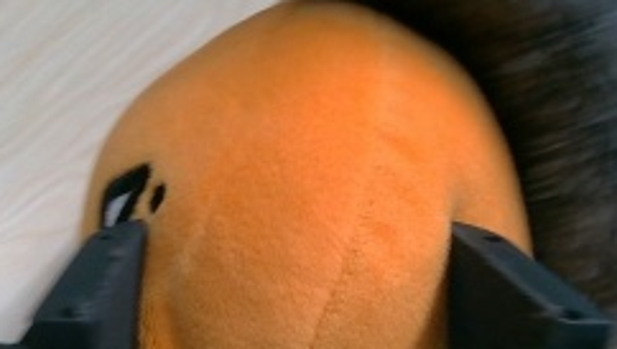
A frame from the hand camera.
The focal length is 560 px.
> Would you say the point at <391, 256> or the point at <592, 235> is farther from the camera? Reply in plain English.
The farther one is the point at <592, 235>.
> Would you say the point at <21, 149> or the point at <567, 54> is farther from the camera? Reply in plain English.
The farther one is the point at <21, 149>.
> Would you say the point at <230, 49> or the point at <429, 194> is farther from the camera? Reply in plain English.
The farther one is the point at <230, 49>.
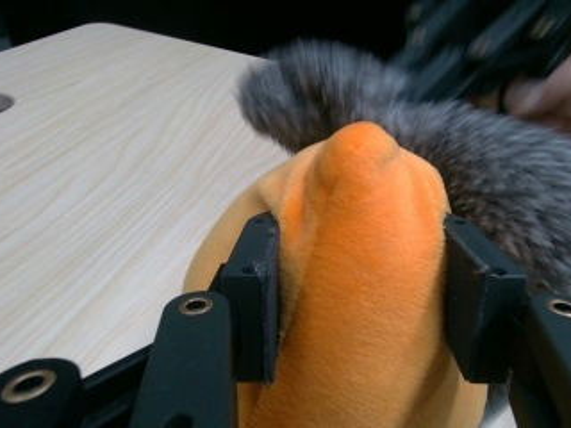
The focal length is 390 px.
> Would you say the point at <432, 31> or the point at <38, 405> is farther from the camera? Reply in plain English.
The farther one is the point at <432, 31>.
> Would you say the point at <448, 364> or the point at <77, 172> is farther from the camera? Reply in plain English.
The farther one is the point at <77, 172>.
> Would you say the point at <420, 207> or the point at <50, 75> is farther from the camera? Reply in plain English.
The farther one is the point at <50, 75>.
